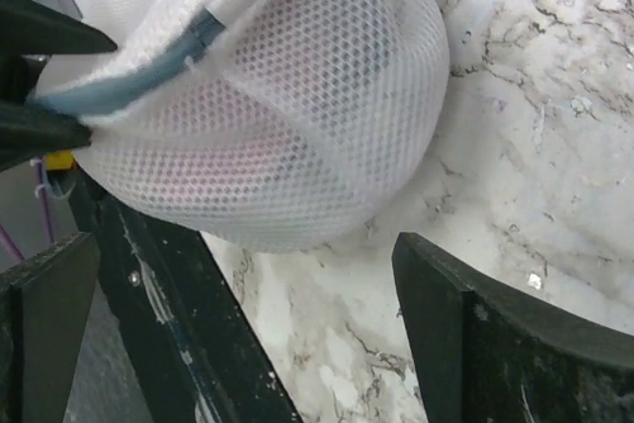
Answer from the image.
For the fingertips to be even with the laundry bag at pixel (257, 105), the arm must advance 2.8 in.
The left/right displacement of the grey-blue zip at pixel (104, 96) relative to the tool tip is 2.0 in to the left.
The approach depth from the fingertips to the grey-blue zip at pixel (104, 96) is about 2.6 in.
